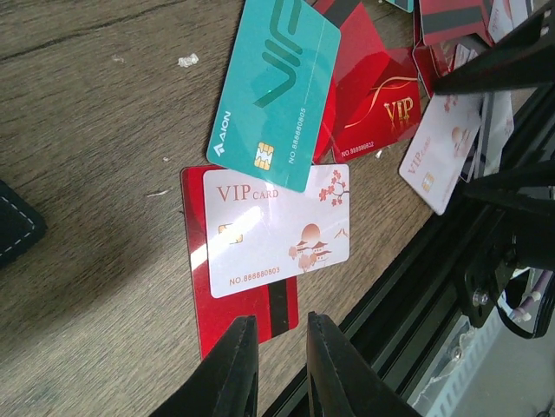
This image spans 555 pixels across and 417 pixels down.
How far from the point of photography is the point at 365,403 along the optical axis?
5.2 centimetres

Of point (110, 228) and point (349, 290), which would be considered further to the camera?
point (349, 290)

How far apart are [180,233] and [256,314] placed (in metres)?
0.055

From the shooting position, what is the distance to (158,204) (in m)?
0.127

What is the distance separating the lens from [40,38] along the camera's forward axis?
101 millimetres

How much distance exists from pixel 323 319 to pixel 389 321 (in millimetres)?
167

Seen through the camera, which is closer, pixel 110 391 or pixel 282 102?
pixel 110 391

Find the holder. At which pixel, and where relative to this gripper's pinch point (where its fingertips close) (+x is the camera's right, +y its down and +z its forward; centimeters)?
[16, 221], offset (-7.9, -3.2, 0.4)

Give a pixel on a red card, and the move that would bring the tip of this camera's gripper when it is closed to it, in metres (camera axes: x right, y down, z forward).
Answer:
[246,304], offset (-0.016, 0.008, 0.060)

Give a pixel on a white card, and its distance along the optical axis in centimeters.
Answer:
(273,228), 15.9 centimeters

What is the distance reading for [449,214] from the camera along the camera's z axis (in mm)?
269

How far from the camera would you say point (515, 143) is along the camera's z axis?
0.329 meters

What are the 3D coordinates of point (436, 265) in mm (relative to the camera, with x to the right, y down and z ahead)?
(120, 41, 261)

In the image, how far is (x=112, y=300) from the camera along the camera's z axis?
0.121 metres

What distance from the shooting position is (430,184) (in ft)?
0.779

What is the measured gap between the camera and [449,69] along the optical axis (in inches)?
9.26

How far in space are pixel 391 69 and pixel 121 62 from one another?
0.151 metres

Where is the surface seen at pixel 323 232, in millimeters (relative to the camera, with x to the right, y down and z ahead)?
(23, 11, 180)

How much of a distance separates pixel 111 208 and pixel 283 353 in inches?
4.32

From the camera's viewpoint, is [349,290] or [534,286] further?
[534,286]

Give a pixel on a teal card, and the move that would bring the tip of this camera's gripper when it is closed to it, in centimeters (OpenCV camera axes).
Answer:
[277, 87], offset (-0.2, -9.0, 5.7)
